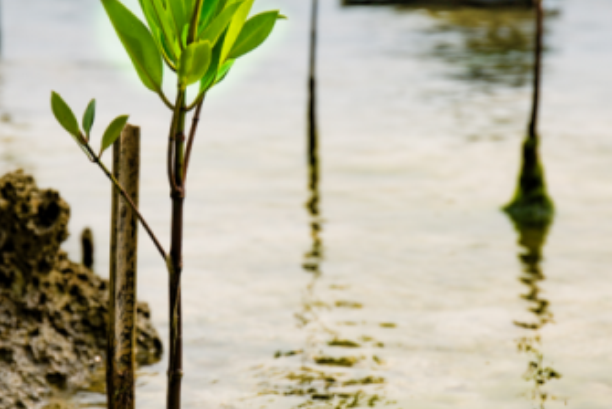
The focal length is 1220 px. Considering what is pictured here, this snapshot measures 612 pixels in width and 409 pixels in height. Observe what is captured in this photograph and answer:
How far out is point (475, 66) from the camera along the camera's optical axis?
40.1ft

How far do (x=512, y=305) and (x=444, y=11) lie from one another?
12014 millimetres

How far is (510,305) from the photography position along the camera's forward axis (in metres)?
5.26

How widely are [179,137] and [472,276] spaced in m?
3.04

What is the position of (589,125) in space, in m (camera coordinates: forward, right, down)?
(9.50, 2.19, -0.62)

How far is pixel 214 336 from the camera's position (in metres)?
4.89

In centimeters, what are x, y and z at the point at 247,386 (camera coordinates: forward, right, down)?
(437, -21, 65)

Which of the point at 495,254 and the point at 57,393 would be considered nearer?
the point at 57,393

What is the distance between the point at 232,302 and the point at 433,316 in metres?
0.88

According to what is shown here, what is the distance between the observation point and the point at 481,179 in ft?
25.1

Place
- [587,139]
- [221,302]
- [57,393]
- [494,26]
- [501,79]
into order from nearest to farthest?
[57,393] → [221,302] → [587,139] → [501,79] → [494,26]

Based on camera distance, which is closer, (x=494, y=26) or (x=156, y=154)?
(x=156, y=154)

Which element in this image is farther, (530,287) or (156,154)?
(156,154)

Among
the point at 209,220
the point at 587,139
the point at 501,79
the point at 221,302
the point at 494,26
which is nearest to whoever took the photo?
the point at 221,302

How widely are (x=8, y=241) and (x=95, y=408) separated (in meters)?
0.67

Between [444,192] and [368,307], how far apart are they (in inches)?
88.0

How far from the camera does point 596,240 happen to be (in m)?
6.29

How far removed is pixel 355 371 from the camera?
4499 millimetres

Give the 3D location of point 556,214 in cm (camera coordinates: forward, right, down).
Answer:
(680, 138, 5)

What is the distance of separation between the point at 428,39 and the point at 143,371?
10.3 metres

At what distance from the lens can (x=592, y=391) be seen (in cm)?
428

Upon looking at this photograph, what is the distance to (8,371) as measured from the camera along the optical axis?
4184 millimetres

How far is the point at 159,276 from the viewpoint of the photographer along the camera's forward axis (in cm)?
580
